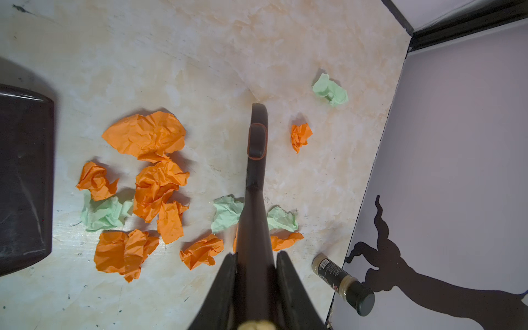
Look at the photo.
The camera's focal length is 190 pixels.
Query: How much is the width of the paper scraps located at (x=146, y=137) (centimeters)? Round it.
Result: 5
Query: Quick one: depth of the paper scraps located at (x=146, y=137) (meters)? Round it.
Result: 0.22
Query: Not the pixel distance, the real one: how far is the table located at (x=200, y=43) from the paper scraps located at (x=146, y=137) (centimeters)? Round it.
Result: 13
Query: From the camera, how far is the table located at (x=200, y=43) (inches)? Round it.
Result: 9
